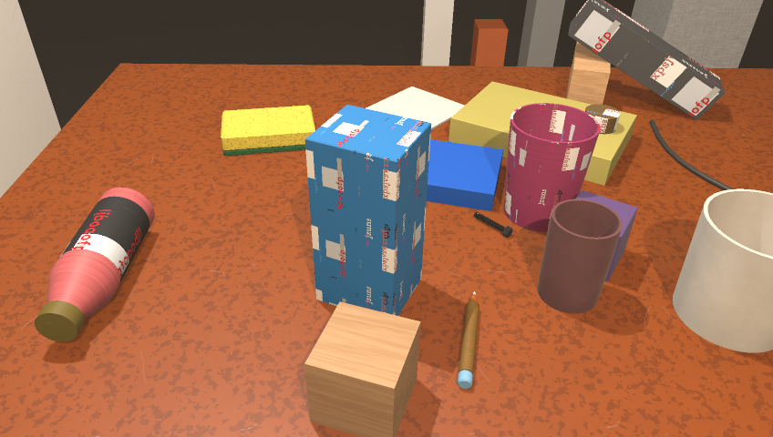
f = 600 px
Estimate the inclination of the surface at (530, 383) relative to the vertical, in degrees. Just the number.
90
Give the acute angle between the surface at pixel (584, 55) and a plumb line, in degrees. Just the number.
90
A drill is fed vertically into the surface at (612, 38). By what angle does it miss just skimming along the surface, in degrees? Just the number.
0
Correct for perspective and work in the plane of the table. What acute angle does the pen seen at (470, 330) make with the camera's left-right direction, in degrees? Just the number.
79
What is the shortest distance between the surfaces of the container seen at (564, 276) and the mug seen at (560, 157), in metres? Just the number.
0.054
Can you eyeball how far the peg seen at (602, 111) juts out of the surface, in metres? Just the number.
0.019
